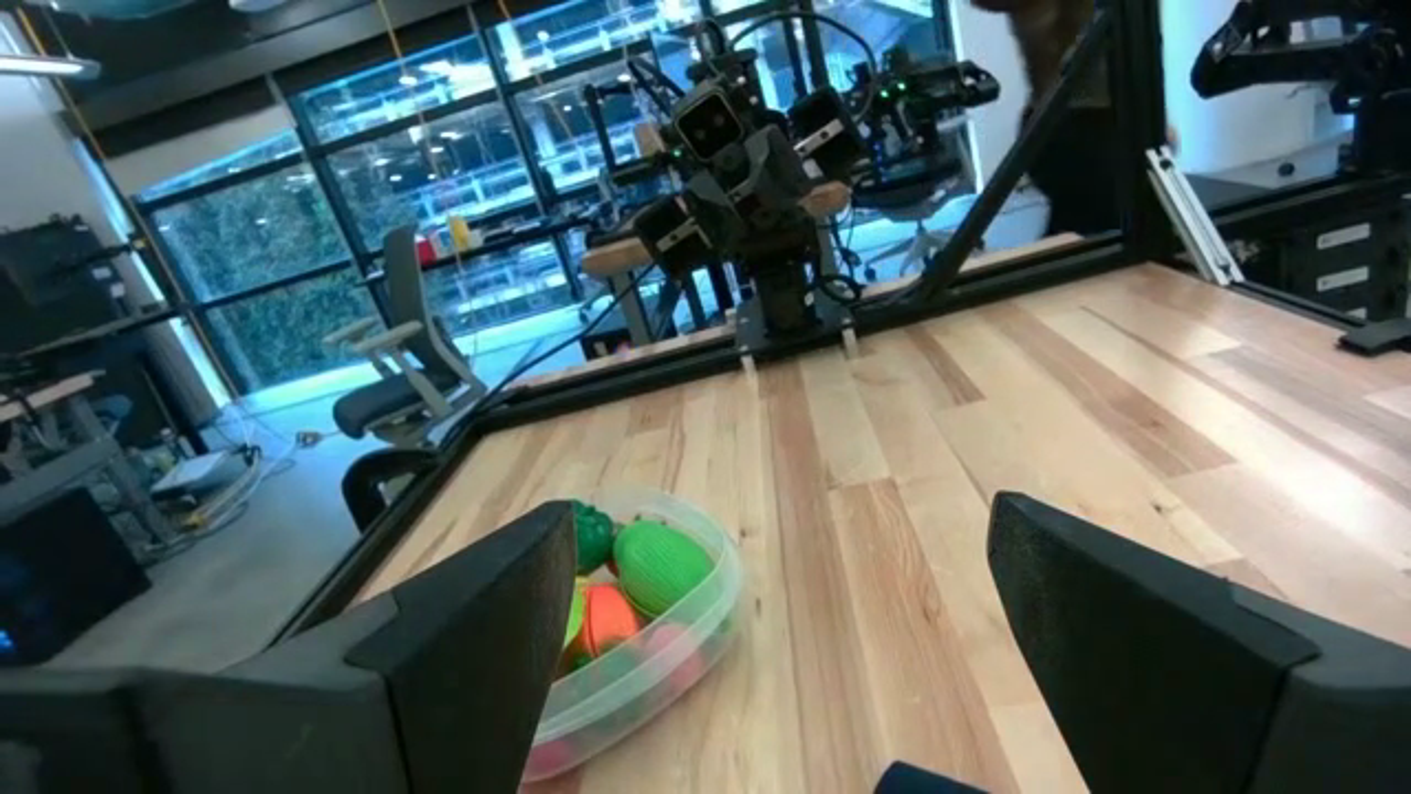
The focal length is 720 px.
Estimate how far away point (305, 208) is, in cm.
469.7
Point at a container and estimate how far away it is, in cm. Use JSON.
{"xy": [609, 695], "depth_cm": 29.8}
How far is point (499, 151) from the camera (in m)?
4.59
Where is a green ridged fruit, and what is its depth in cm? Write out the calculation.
Location: (664, 561)
Edge pixels: (624, 588), (685, 536)
Size in the image = sqrt((685 - 624)^2 + (588 - 536)^2) = 80 px
Actual size: about 4.1 cm
Distance from the camera = focal length * actual size / size in the image = 720 * 4.1 / 80 = 36.9 cm
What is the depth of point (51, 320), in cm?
383.4
